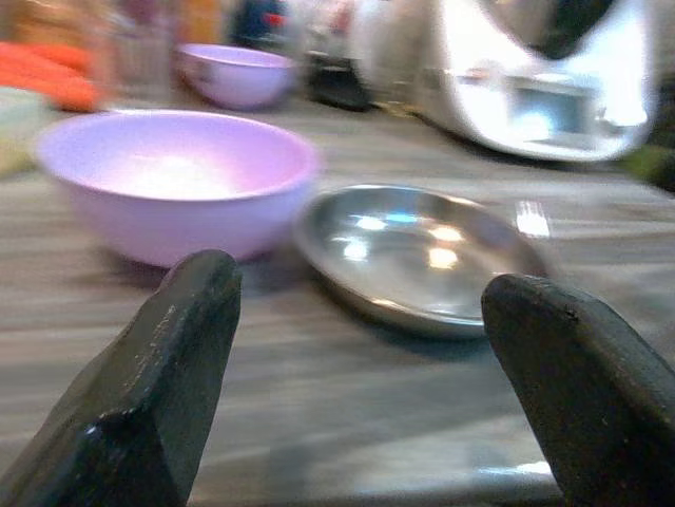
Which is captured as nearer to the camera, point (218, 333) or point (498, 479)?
point (218, 333)

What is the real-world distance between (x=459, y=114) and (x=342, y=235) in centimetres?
33.6

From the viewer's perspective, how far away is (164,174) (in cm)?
27.3

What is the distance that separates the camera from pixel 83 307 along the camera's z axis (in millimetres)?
201

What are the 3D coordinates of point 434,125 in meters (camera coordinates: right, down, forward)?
(0.136, -0.184, 0.621)

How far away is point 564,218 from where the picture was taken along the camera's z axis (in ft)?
1.28

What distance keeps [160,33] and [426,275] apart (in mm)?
316

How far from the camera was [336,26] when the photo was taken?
64.0cm

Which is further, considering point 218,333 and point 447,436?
point 447,436

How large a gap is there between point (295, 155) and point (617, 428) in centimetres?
22.7

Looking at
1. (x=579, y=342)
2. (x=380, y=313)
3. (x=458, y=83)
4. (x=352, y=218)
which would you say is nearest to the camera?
(x=579, y=342)

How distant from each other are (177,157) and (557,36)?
490 mm

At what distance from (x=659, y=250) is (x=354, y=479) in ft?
1.15

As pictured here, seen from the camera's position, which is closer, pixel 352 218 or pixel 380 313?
pixel 380 313

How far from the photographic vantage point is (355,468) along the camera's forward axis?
15.5 centimetres

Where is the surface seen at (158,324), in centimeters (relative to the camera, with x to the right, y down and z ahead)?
(-2.9, 1.2, 6.7)

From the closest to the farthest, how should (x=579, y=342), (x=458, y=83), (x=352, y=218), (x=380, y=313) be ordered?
1. (x=579, y=342)
2. (x=380, y=313)
3. (x=352, y=218)
4. (x=458, y=83)

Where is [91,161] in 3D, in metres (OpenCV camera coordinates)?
(-0.135, -0.049, 0.229)

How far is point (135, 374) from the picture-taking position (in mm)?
59

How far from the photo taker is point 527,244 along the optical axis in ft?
0.88

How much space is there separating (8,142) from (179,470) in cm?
32.5

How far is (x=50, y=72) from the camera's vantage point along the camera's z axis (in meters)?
0.45

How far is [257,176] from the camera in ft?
0.92
